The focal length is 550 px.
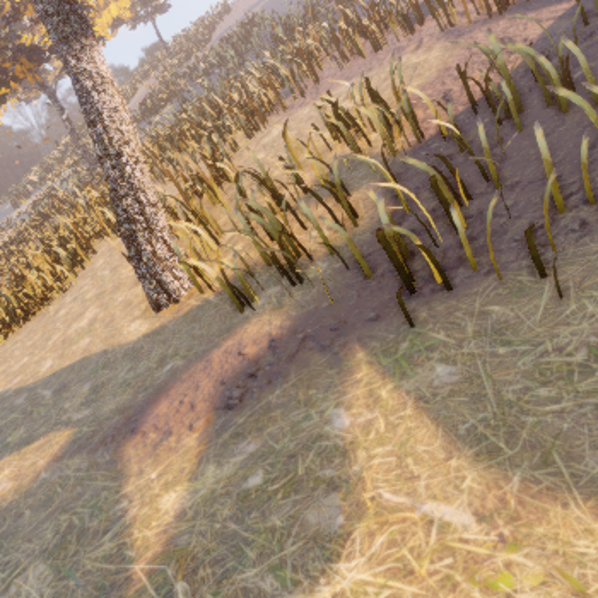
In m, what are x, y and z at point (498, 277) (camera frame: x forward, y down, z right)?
(5.27, -0.18, 1.71)

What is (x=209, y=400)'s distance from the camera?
18.9 feet

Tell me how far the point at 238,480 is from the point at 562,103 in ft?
17.9

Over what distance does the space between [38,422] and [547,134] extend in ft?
24.6

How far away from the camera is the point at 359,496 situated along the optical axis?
12.4ft

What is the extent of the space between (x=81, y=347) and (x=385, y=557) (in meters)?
7.59

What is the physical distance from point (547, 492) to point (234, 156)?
13.3 m

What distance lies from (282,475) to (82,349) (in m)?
6.27

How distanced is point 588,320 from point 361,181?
466 cm

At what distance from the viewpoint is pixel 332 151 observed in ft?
34.5

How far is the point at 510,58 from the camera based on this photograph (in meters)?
9.13

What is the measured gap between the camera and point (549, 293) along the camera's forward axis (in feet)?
15.8

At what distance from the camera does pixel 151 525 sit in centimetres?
433

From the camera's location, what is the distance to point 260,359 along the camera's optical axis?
599 centimetres

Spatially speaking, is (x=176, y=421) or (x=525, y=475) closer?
(x=525, y=475)

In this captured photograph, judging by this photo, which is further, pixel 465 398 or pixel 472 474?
pixel 465 398

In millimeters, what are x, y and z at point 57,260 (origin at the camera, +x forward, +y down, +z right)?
(16860, -1262, -7949)

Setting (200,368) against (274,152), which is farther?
(274,152)

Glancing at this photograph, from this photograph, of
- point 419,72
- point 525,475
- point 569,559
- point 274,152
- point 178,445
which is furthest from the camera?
point 274,152

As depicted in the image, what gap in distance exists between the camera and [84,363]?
867cm

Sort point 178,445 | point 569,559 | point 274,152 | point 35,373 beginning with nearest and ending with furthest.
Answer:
point 569,559 → point 178,445 → point 35,373 → point 274,152

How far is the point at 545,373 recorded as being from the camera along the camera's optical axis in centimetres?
414

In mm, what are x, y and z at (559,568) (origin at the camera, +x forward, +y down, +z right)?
(2893, 1316, 1232)
